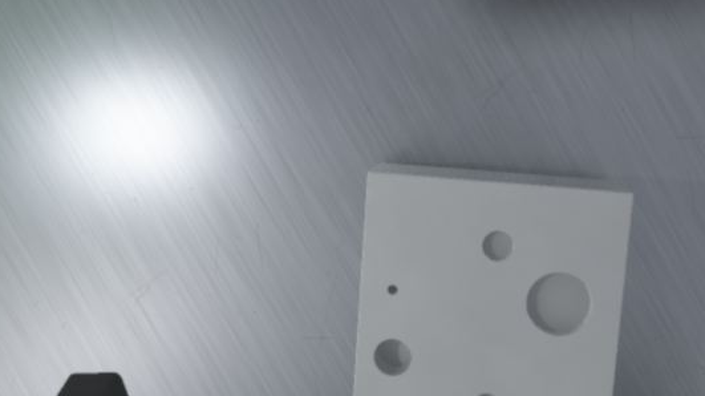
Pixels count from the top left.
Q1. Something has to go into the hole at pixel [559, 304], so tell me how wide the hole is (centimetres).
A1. 3 centimetres

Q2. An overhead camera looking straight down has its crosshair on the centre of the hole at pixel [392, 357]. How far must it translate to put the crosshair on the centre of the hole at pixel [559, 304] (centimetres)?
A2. 8 centimetres

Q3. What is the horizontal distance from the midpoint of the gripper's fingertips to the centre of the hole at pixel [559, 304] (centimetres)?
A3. 6 centimetres

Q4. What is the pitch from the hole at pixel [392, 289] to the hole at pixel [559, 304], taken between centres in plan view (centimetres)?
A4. 7 centimetres

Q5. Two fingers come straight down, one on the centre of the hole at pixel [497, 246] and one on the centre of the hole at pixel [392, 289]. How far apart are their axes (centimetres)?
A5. 5 centimetres

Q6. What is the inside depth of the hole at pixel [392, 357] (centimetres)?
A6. 1 centimetre

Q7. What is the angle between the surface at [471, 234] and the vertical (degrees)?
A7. 90°

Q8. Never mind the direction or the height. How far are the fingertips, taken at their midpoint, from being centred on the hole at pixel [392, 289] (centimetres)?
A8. 4 centimetres

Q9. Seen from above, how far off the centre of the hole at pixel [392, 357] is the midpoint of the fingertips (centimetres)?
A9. 6 centimetres

